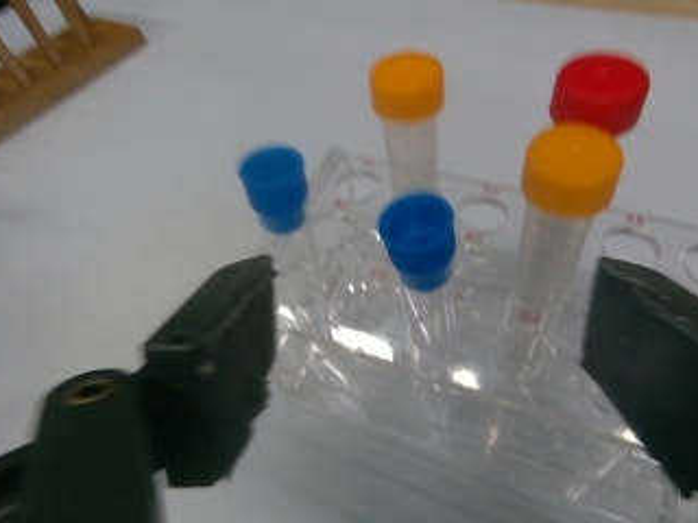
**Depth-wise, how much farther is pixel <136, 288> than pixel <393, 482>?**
around 77 mm

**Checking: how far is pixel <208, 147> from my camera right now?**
around 321 mm

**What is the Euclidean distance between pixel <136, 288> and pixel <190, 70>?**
around 215 mm

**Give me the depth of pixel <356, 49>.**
around 377 mm

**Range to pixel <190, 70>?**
around 388 mm

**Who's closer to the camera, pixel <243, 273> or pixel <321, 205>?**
pixel <243, 273>

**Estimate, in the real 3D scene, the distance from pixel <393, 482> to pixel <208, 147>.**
around 241 mm

